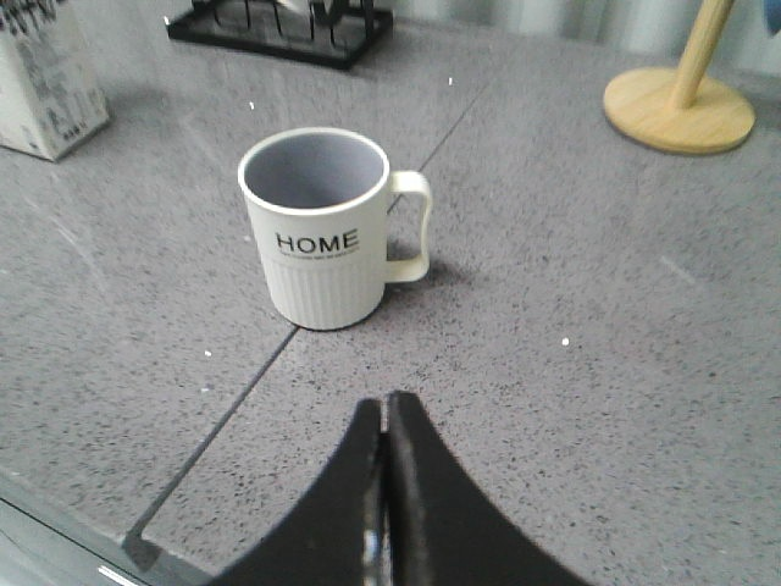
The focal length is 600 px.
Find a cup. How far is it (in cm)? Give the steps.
Location: (319, 186)
Edges: (318, 128), (369, 313)
Size in the image = sqrt((369 - 318)^2 + (313 - 128)^2) = 192 px
True size: about 11.5 cm
Distance from the camera = focal length * true size / size in the image = 600 * 11.5 / 192 = 35.9 cm
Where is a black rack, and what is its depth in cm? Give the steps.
Location: (281, 33)
Edges: (169, 34), (382, 34)
Size in the image = 382 - 169 = 213 px
True size: about 24.0 cm
Distance from the camera = focal length * true size / size in the image = 600 * 24.0 / 213 = 67.6 cm
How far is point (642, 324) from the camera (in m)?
0.372
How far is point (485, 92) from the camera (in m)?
0.588
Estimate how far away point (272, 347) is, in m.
0.365
